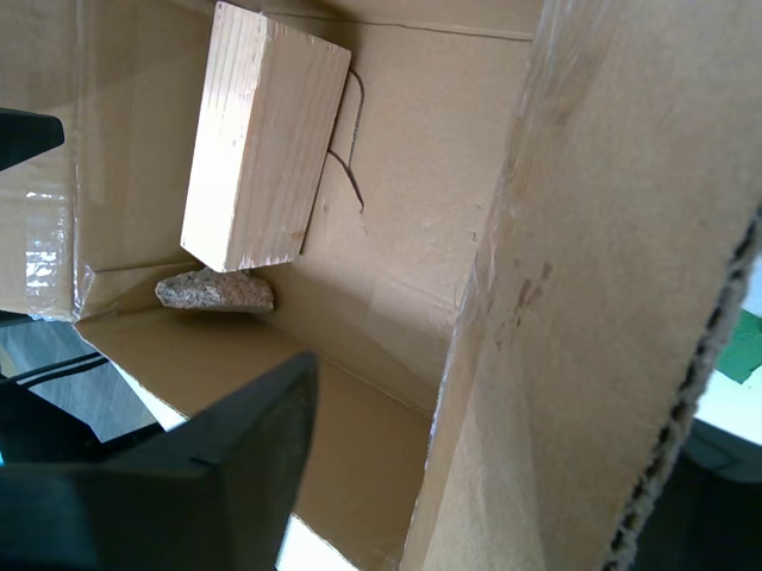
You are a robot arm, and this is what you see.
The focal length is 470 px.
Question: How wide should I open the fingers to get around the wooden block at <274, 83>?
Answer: 66 millimeters

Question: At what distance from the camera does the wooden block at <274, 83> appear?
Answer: 212 millimeters

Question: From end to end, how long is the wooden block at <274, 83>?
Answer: 118 millimeters

